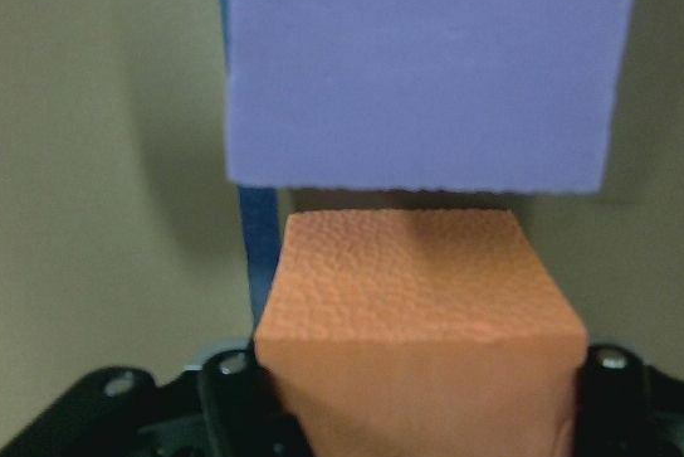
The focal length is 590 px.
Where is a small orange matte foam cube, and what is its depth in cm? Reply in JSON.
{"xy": [421, 343], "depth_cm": 10.5}
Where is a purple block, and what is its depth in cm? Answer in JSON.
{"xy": [430, 15], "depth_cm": 8.3}
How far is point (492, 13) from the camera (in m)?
0.08
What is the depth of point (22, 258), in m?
0.16
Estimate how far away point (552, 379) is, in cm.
10.3
